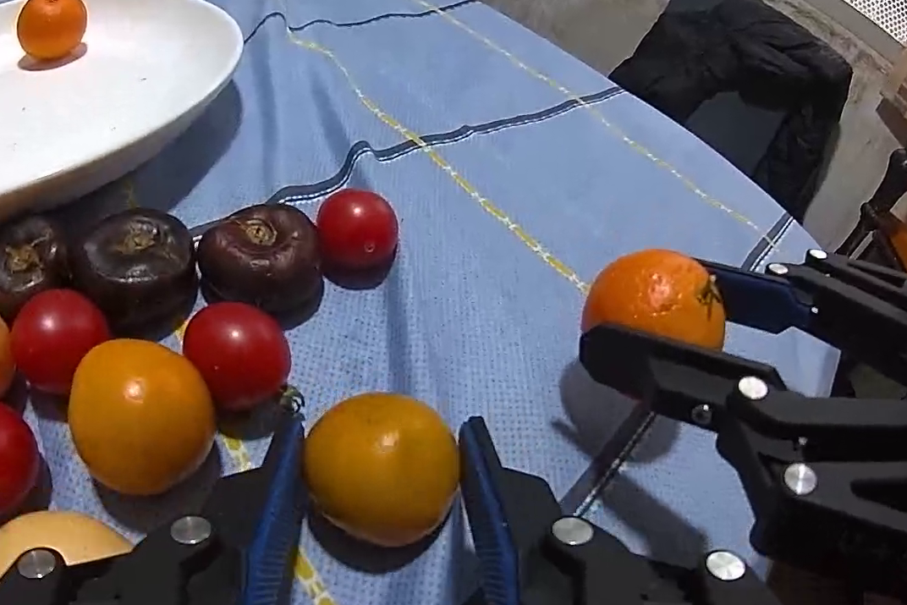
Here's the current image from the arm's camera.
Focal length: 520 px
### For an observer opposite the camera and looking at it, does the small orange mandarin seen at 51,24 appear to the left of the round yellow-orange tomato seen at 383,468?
no

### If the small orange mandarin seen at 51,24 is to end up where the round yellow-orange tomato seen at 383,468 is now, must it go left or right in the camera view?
right

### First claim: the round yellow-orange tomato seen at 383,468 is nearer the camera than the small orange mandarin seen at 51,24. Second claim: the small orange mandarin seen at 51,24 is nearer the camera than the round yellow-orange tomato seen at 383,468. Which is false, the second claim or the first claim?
the second claim

